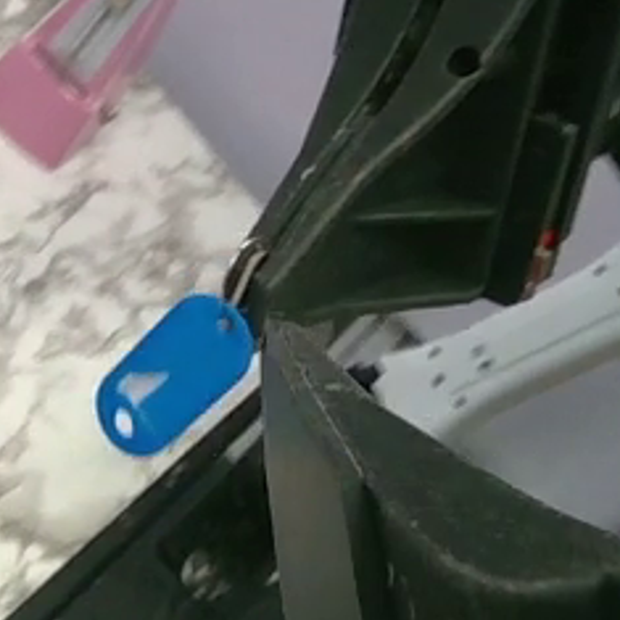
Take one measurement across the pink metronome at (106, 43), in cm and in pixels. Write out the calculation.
Physical size: about 8.2 cm
Edge pixels: (63, 0), (136, 73)
Apparent size = sqrt((136 - 63)^2 + (73 - 0)^2) = 103 px
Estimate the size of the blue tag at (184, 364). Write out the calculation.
Physical size: about 3.9 cm
Edge pixels: (110, 439), (237, 313)
Apparent size = sqrt((237 - 110)^2 + (439 - 313)^2) = 179 px
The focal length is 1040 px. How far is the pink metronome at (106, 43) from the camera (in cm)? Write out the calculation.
Distance = focal length * physical size / apparent size = 1040 * 8.2 / 103 = 82.8 cm
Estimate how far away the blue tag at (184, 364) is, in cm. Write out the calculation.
Distance = focal length * physical size / apparent size = 1040 * 3.9 / 179 = 22.7 cm
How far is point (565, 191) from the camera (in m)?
0.271
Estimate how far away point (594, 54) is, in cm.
26.4
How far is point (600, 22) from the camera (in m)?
0.262
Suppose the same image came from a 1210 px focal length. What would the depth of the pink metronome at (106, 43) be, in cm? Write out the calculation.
Distance = focal length * physical size / apparent size = 1210 * 8.2 / 103 = 96.3 cm
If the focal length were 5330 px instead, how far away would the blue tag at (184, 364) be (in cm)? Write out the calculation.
Distance = focal length * physical size / apparent size = 5330 * 3.9 / 179 = 116.1 cm
